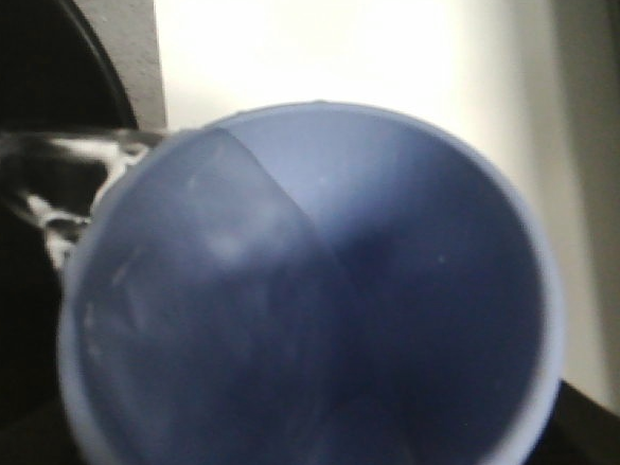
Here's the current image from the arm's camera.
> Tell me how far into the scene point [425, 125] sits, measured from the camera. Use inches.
3.9 inches
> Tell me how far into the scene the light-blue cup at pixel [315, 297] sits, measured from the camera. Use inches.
5.3 inches
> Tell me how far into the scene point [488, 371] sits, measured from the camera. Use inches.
3.5 inches
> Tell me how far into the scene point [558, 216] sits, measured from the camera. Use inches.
11.4 inches
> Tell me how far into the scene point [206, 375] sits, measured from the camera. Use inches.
4.4 inches
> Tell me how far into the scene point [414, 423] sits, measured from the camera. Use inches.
4.6 inches
